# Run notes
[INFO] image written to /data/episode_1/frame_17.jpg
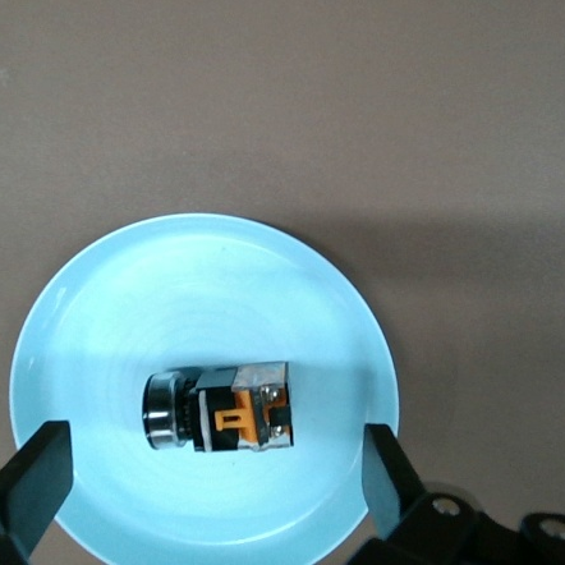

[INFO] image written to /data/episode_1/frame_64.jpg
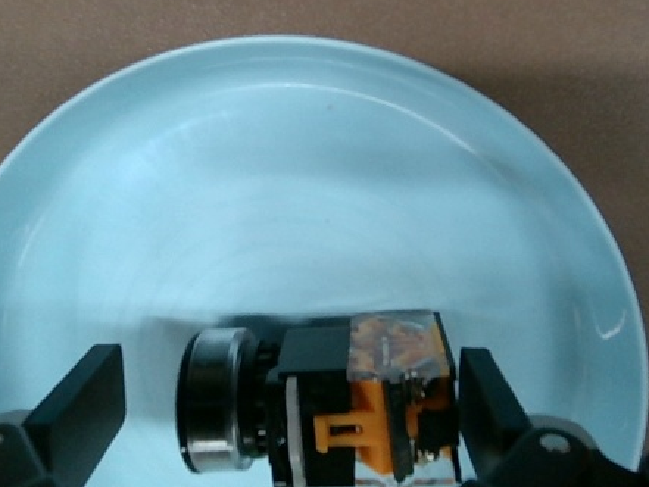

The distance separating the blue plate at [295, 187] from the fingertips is 2.2in.
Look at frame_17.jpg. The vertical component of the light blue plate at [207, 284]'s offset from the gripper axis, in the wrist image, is 1.8in up.
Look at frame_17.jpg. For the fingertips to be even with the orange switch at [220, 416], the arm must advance 2.1in.
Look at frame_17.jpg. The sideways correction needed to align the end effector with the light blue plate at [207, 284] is 0.4in left.
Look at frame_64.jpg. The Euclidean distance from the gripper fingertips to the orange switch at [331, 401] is 1.4in.
